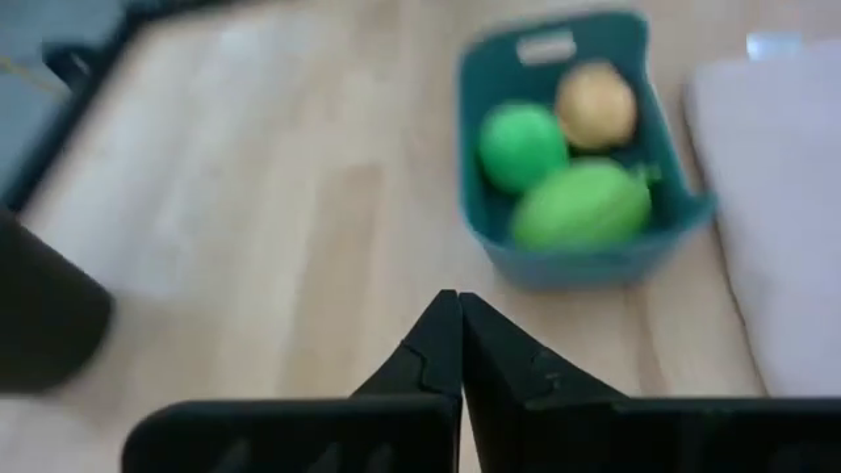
Quick check: width of the yellow-green oblong fruit located at (582, 205)?
Answer: 5.9 centimetres
What depth would a depth sensor at the camera report for the yellow-green oblong fruit located at (582, 205)?
Answer: 18.5 centimetres
Need depth of the bright green ball located at (521, 145) from the camera.
Answer: 20.2 centimetres
